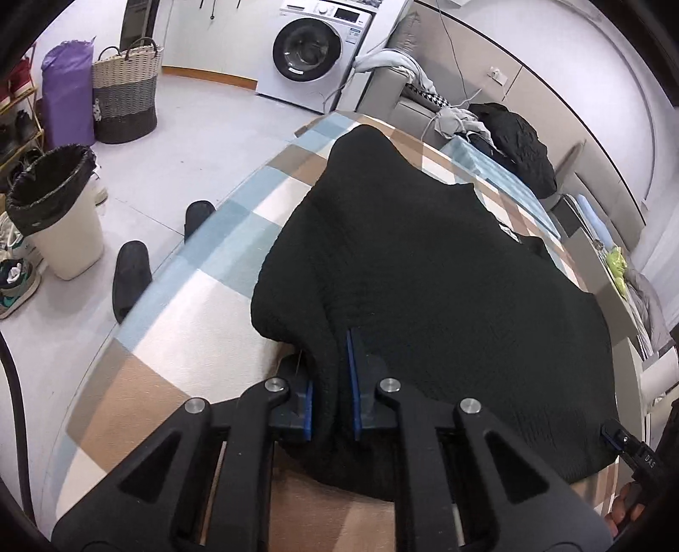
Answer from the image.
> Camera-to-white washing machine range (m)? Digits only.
1.441
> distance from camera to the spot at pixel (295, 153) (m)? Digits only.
0.291
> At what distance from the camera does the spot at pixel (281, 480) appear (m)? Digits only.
0.100
